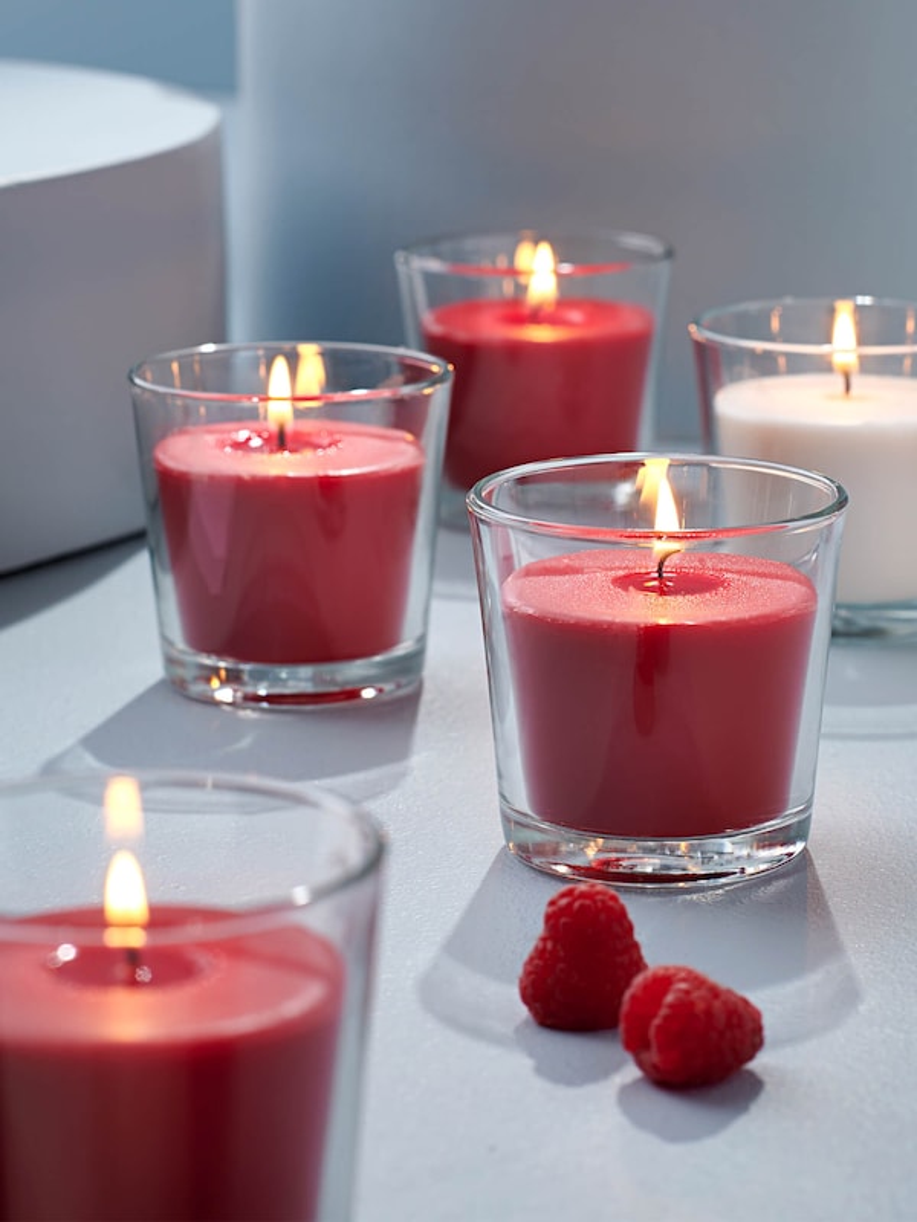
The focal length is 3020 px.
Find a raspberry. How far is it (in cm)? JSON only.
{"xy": [581, 961], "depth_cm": 55.5}
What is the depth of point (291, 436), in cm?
73.6
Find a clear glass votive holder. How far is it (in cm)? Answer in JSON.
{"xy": [657, 662], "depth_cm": 60.3}
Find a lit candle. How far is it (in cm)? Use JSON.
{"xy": [657, 682], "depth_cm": 60.4}
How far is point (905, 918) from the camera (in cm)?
60.9
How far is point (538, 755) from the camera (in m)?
0.62
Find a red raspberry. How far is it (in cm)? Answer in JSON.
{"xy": [688, 1027], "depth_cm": 53.4}
